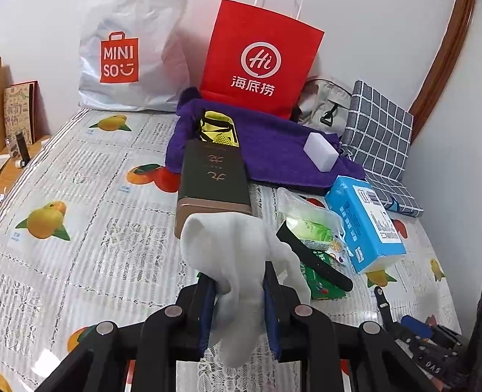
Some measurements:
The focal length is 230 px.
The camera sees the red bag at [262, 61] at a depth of 42.7 cm.
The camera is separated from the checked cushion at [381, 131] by 49.3 cm.
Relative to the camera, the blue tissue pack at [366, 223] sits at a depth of 29.5 cm.
